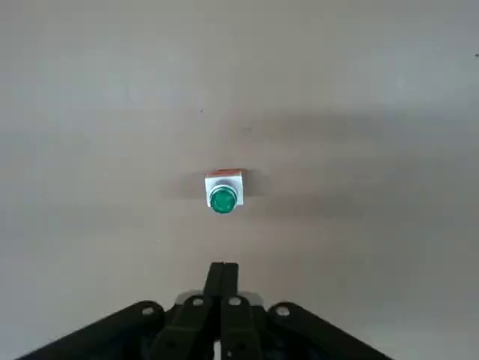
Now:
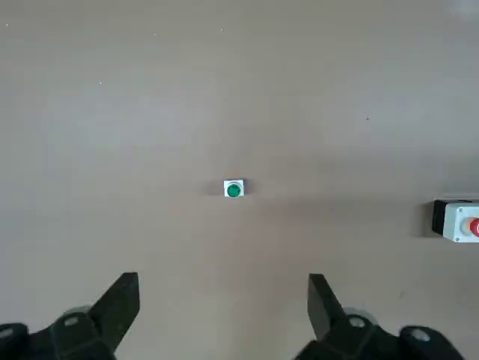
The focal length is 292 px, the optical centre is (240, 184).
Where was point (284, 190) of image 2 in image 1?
[315, 191]
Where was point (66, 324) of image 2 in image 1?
on the gripper
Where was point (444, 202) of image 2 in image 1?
out of view
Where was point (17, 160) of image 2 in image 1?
out of view
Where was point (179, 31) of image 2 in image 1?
out of view
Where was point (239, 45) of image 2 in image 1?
out of view
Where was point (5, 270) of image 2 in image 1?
out of view
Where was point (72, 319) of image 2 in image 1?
on the gripper
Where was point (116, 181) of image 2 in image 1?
[12, 177]
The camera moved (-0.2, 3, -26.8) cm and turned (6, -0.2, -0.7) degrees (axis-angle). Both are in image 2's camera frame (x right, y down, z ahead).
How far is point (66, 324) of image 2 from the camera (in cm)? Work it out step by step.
Same point in image 1: it moves with the camera, so can't triangulate
Depth: about 9.4 cm
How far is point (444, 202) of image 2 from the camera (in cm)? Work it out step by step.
Same point in image 1: out of view, so can't triangulate
Depth: about 58.7 cm
